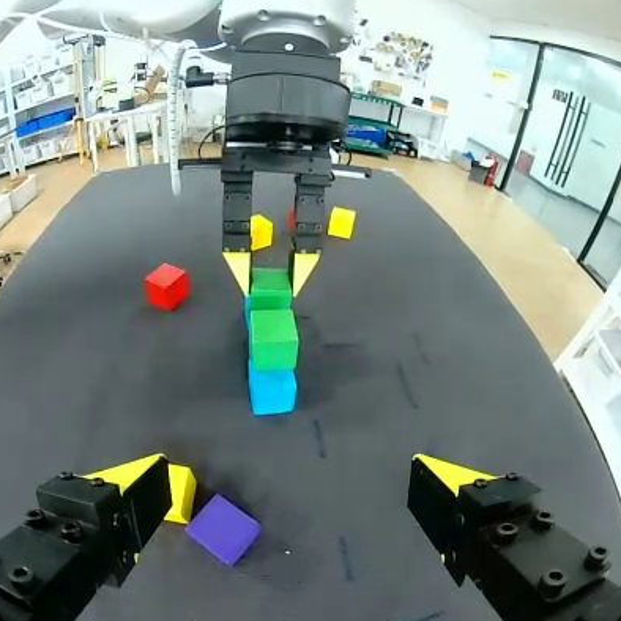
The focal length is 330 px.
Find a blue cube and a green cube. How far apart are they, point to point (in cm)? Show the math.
Blue cube: pixel (271, 386), depth ~ 22.2 cm
Green cube: pixel (271, 327), depth ~ 21.9 cm
Gap across the image ~ 4.0 cm
Depth gap = 22.2 - 21.9 = 0.3 cm
Total distance = sqrt(gap across the image**2 + depth gap**2) = sqrt(4.0**2 + 0.3**2) = 4.0 cm
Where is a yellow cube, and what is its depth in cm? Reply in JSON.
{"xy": [342, 219], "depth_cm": 41.3}
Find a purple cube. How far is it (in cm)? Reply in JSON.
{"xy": [223, 528], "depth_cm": 15.4}
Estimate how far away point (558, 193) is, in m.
2.71
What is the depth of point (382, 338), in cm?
30.9
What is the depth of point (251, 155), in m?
0.19
